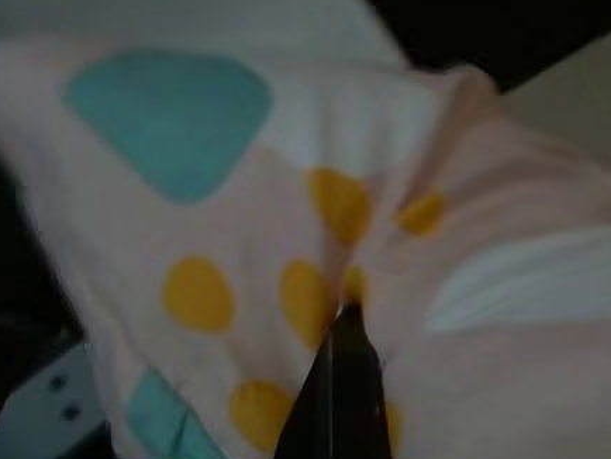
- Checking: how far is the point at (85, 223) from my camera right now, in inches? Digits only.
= 5.0
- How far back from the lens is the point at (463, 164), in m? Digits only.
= 0.122
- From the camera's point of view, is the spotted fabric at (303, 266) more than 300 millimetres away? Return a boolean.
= false
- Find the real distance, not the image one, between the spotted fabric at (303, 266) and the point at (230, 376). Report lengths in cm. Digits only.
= 2.5
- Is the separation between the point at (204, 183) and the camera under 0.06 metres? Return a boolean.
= false
